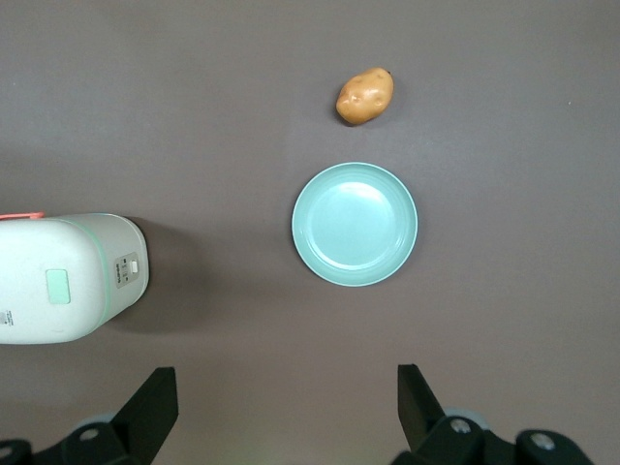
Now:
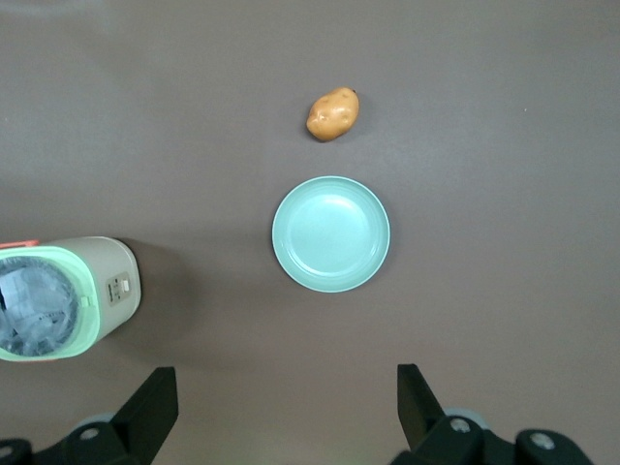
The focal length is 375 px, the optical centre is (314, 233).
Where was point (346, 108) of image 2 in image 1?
[380, 90]
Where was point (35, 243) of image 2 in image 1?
[40, 216]
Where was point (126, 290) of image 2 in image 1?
[134, 271]
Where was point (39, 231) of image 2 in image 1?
[44, 204]
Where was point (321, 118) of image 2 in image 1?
[352, 99]
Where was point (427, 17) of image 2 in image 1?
out of view
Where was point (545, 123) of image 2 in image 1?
[591, 118]
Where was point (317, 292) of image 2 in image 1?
[336, 285]
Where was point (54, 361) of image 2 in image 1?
[54, 345]
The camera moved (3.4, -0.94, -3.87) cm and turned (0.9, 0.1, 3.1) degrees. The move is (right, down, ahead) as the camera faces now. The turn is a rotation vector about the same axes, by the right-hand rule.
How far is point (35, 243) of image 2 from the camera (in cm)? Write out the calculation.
Same point in image 1: (40, 216)
Lens distortion: small
Corrected for the turn = (40, 216) rotated by (-0.9, -0.1, -3.1) degrees = (39, 237)
Shift in y = 237 - 243 = -6 px, too small to triangulate
Estimated depth: about 52.8 cm
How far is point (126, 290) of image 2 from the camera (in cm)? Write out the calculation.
Same point in image 1: (134, 271)
Lens distortion: small
Corrected for the turn = (134, 271) rotated by (-0.9, -0.1, -3.1) degrees = (135, 287)
Shift in x = 135 - 126 = 9 px, too small to triangulate
Estimated depth: about 60.6 cm
